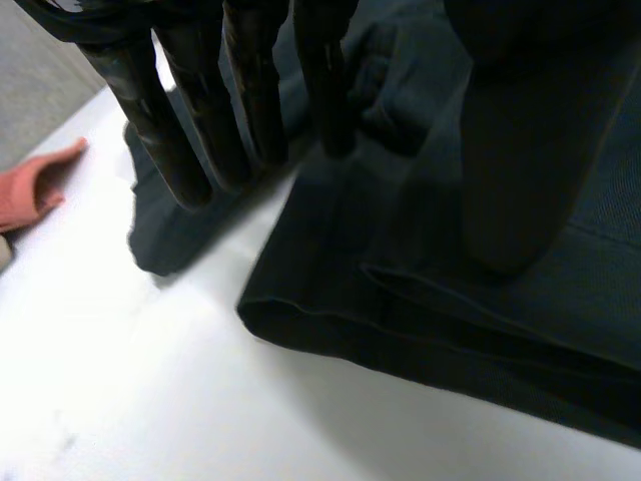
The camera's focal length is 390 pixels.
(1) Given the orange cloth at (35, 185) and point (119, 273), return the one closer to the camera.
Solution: Point (119, 273)
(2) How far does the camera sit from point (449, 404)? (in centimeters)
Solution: Approx. 13.7 cm
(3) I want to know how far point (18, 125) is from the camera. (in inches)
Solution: Approx. 23.8 in
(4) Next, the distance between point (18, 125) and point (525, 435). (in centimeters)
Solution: Approx. 75.9 cm
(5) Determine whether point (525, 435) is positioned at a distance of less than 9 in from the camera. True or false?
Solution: True
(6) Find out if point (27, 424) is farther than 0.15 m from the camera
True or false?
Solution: True
